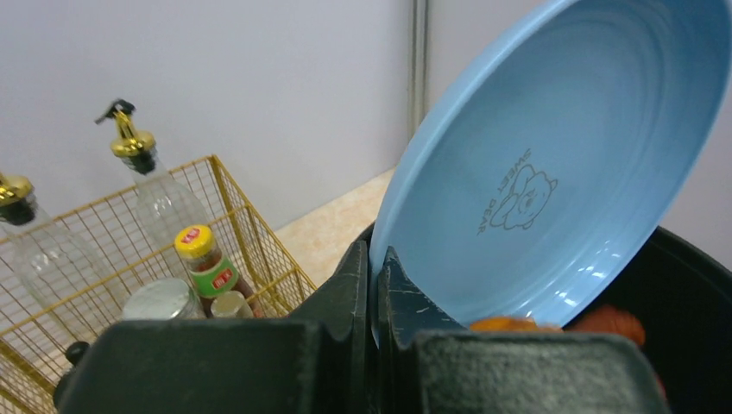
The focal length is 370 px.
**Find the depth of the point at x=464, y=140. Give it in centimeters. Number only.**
14.0

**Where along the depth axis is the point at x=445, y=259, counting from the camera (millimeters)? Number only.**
173

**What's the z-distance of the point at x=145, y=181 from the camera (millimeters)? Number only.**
347

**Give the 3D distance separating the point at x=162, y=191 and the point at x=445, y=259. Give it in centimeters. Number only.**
30.4

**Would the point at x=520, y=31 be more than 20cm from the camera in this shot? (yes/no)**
No.

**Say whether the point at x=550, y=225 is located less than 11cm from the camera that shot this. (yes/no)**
No.

